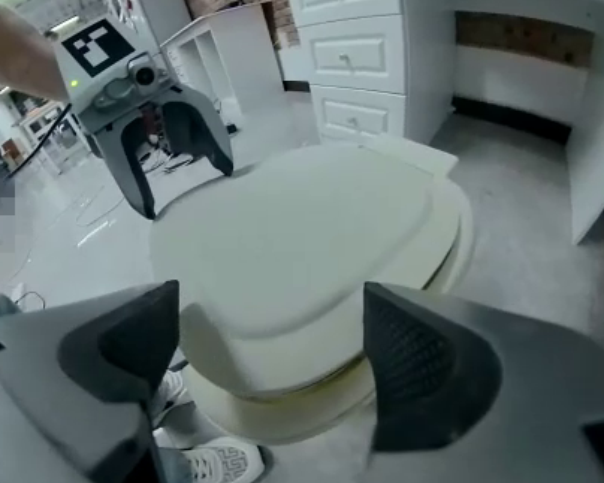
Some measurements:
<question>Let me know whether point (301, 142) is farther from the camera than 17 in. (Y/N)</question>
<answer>Y.</answer>
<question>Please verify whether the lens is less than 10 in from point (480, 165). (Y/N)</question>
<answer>N.</answer>
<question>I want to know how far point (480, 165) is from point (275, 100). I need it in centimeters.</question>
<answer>Measured in 3D, the distance from point (480, 165) to point (275, 100) is 141.8 cm.</answer>
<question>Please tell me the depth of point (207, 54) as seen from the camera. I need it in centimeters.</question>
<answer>The z-distance from the camera to point (207, 54) is 119.2 cm.</answer>
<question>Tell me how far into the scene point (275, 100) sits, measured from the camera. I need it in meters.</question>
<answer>Point (275, 100) is at a depth of 1.477 m.</answer>
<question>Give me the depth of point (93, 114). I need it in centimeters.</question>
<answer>In camera coordinates, point (93, 114) has a depth of 12.5 cm.</answer>
